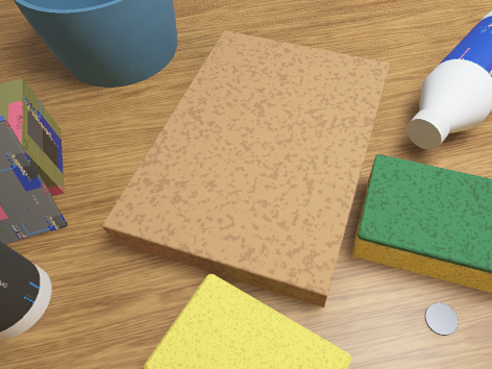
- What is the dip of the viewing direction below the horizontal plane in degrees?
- 56°
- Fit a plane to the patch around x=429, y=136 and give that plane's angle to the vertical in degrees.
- 0°
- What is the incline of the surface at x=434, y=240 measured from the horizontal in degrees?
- 0°
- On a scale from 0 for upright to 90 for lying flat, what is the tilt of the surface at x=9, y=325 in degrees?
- 0°
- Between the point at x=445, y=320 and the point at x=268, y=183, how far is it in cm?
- 15 cm
